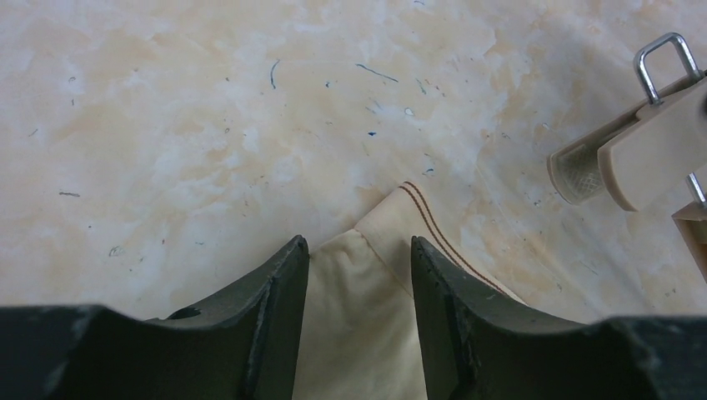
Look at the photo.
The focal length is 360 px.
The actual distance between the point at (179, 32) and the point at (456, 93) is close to 15.0cm.
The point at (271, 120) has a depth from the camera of 17.3cm.
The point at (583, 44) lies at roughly 24.3cm from the camera.
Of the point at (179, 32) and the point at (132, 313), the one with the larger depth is the point at (179, 32).
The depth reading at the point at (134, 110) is 16.1cm.
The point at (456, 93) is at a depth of 20.3cm.
